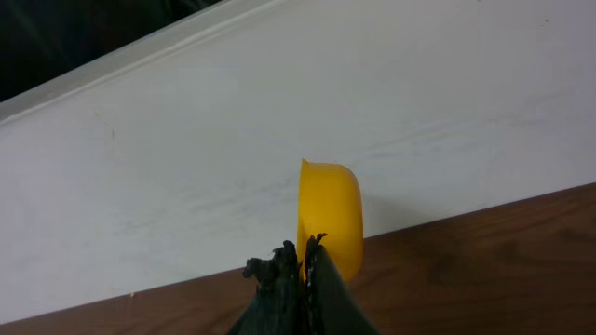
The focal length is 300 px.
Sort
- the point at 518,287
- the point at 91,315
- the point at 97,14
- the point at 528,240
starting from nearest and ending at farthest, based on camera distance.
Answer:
the point at 518,287 < the point at 528,240 < the point at 91,315 < the point at 97,14

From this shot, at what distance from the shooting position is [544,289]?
0.329 meters

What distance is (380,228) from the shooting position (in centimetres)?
46.8

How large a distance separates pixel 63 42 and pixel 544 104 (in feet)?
5.224

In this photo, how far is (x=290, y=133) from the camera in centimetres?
39.1

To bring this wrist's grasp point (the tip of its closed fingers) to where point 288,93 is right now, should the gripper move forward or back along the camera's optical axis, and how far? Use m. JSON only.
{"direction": "forward", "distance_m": 0.271}

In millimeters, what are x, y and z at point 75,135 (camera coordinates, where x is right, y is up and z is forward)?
(-296, 41, 404)

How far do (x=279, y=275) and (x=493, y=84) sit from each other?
1.252 feet

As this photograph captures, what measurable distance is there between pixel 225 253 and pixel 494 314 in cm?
37.7

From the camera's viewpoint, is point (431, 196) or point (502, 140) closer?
point (502, 140)

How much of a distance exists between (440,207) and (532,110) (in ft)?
0.557

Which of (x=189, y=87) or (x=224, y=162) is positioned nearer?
(x=189, y=87)

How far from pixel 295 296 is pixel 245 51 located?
322 mm

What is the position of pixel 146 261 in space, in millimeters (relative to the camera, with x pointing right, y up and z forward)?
(-256, -166, 518)

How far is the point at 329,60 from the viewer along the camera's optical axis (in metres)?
0.345

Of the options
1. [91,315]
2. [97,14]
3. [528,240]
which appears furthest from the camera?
[97,14]

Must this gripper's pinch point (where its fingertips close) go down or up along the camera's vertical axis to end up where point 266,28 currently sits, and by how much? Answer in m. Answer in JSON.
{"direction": "up", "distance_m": 0.186}

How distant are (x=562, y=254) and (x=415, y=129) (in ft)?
0.729

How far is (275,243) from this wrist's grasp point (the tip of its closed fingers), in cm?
40.4

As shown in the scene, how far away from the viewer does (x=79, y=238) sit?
496 millimetres

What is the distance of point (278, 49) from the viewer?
342mm

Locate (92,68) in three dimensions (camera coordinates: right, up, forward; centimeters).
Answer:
(-26.5, 12.8, 39.2)

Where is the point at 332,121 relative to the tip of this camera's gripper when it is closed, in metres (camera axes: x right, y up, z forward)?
(0.048, 0.091, 0.286)

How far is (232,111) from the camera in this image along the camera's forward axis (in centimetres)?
37.9

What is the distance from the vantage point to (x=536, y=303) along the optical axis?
0.320m

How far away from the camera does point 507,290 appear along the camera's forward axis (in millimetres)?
341

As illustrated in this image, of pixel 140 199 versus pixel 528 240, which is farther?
pixel 140 199
